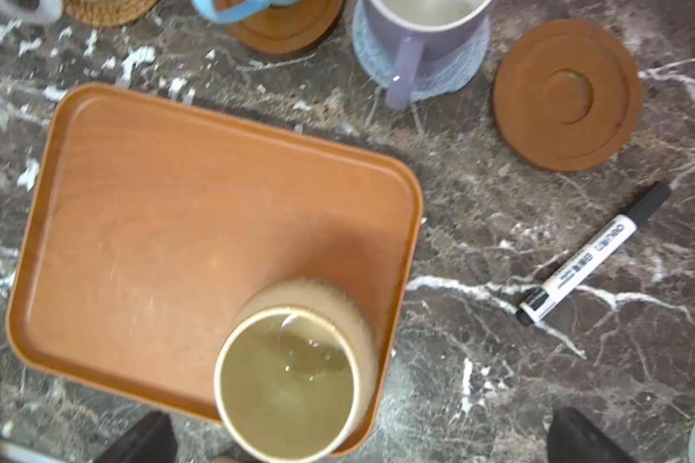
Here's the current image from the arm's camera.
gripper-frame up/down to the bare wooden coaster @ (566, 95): Up 2.5 cm
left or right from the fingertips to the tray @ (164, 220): Left
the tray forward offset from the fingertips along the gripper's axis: 22.1 cm
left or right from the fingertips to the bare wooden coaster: Right
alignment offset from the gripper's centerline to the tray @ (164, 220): Left 16.0 cm, then down 6.5 cm
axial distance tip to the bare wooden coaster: 24.7 cm
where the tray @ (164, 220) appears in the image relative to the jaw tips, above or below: Above
